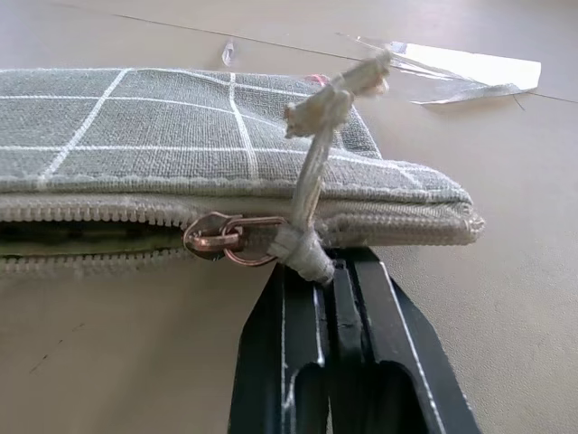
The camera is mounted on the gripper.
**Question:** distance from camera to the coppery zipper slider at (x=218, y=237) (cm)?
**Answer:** Around 7.2 centimeters.

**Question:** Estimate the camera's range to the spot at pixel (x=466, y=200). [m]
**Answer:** Around 0.089 meters.

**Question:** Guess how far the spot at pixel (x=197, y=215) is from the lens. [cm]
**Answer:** Around 7.4 centimeters.

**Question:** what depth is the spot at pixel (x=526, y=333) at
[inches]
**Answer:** Around 3.9 inches.

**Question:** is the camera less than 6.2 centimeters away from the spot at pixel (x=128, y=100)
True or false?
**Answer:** False.

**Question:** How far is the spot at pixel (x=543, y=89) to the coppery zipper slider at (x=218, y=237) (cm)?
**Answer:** Around 19.2 centimeters.

